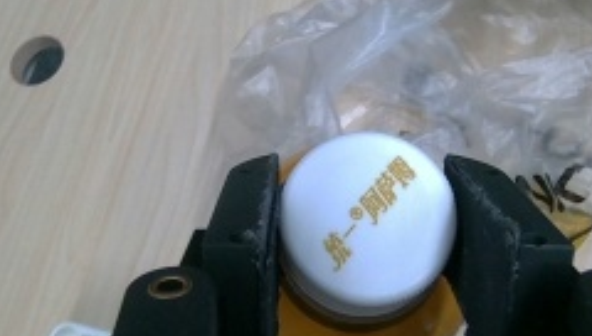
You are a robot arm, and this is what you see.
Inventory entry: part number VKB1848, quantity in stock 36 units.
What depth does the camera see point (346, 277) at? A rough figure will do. Roughly 9cm.
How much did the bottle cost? Can't tell from the photo
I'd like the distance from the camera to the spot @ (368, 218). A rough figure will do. It's about 9cm away.
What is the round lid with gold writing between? It is between the two black jaws of the gripper.
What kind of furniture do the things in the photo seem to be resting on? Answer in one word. Table
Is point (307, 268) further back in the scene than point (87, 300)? No
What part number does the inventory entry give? The inventory entry gives part number VKB1848.
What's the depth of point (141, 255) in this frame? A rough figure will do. Roughly 40cm.
